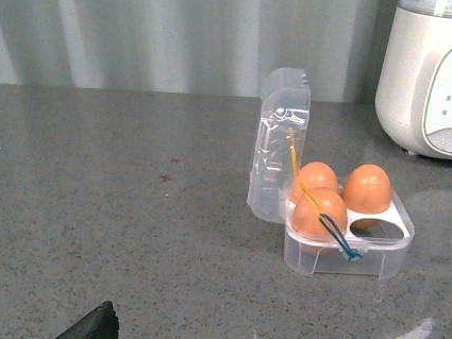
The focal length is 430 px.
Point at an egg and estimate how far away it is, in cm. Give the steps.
Location: (367, 192)
Opposite edges: (366, 165), (366, 213)
Size in the image = 213 − 165 = 48 px
True size ≈ 4.2 cm
Distance = focal length × true size / size in the image = 430 × 4.2 / 48 = 37.6 cm
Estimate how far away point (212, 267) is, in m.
0.34
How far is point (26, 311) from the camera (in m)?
0.28
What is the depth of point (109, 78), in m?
0.75
